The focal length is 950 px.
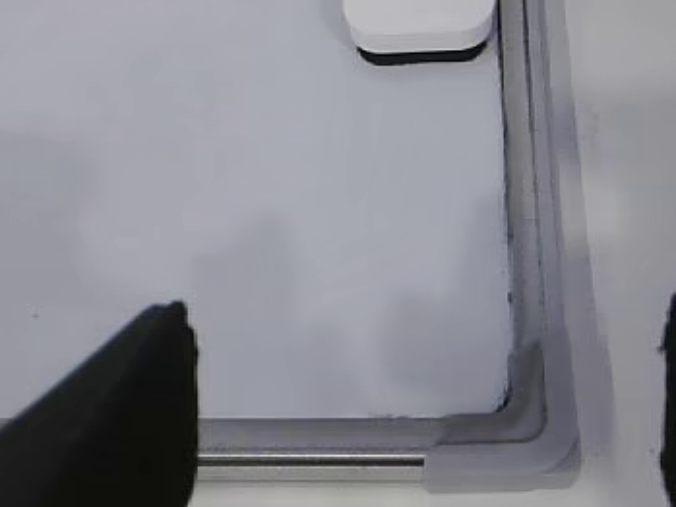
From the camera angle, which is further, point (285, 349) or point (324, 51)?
point (324, 51)

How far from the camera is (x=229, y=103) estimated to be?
38.8 cm

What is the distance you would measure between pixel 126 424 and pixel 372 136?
28.0cm

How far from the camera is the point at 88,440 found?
0.297 ft

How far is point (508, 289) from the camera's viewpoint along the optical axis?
0.329 metres

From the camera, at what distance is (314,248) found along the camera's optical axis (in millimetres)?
348

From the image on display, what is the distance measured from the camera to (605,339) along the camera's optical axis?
321 mm

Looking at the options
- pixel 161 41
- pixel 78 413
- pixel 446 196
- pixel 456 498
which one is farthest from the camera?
pixel 161 41

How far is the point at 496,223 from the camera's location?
343 mm

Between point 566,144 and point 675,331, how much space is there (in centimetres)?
26.0

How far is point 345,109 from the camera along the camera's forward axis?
379mm

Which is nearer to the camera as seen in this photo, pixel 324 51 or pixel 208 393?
pixel 208 393

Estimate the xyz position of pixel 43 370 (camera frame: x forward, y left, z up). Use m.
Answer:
(0.338, 0.098, -0.038)

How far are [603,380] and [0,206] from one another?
0.758 ft

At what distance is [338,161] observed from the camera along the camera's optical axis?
0.366 meters

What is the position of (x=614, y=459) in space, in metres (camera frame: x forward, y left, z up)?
(0.300, -0.087, -0.065)

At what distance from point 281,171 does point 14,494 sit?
290 millimetres

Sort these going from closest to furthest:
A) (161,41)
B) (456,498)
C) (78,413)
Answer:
1. (78,413)
2. (456,498)
3. (161,41)

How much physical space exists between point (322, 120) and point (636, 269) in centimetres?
13.4

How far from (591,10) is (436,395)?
18.7 cm

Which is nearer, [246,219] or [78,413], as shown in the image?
[78,413]

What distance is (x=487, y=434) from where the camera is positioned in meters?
0.294

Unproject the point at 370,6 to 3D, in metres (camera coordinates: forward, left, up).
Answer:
(0.376, -0.013, 0.099)
